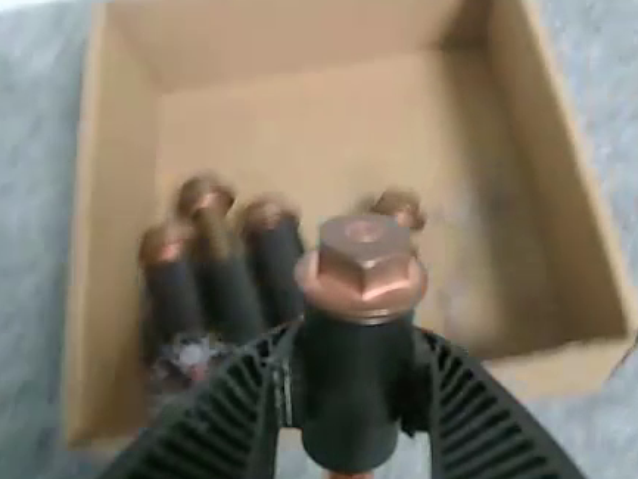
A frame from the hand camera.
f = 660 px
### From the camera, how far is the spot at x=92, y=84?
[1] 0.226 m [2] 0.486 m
[1]

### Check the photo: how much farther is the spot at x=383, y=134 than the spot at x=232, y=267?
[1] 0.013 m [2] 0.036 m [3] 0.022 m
[2]

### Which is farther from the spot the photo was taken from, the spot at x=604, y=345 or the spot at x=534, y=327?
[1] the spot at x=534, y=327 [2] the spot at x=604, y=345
[1]

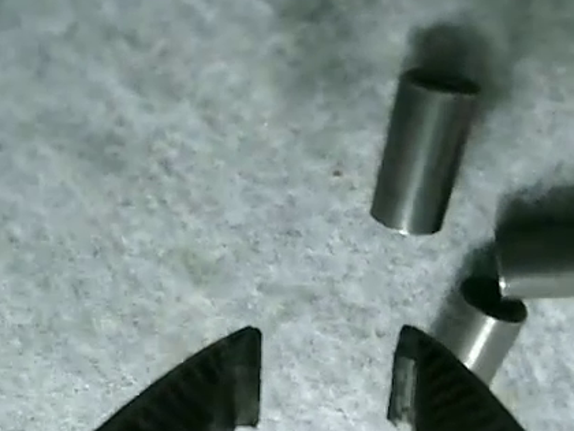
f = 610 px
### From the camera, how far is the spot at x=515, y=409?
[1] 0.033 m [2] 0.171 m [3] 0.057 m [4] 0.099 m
[2]

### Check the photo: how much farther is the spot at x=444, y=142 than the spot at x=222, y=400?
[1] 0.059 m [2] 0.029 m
[2]

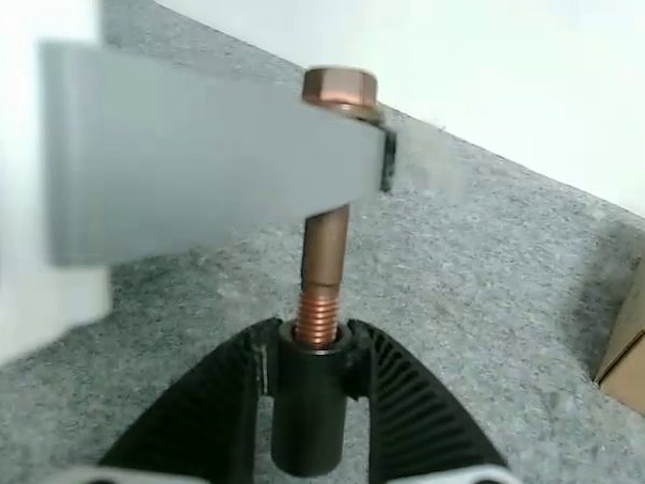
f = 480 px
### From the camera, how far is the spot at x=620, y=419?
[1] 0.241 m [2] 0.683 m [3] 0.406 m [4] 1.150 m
[1]

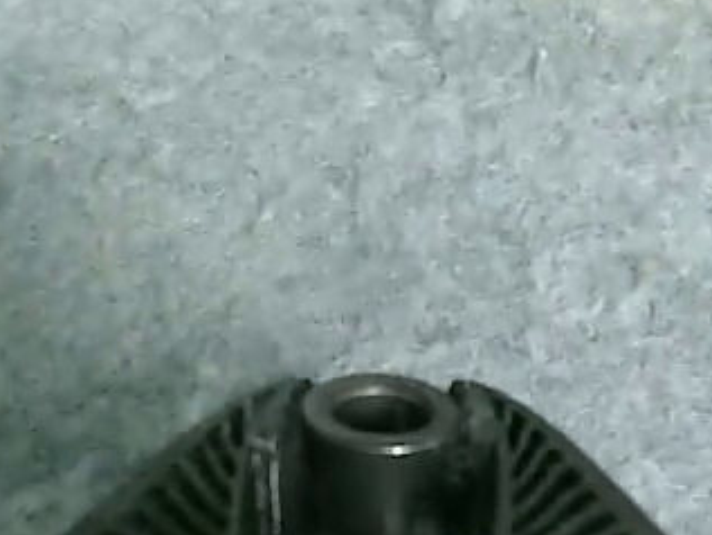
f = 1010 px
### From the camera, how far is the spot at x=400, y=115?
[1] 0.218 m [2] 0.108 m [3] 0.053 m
[1]

